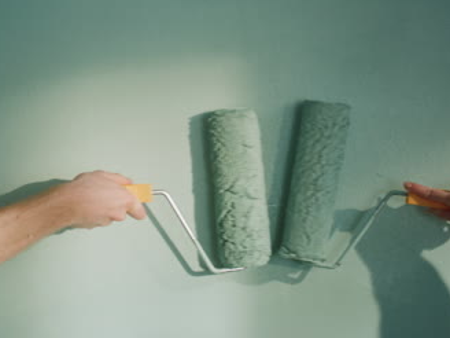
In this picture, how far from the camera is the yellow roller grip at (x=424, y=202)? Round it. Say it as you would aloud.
ninety-six centimetres
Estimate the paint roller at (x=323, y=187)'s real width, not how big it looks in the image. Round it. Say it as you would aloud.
twenty-four centimetres
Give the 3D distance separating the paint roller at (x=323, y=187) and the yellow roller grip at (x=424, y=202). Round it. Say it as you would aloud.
fifteen centimetres
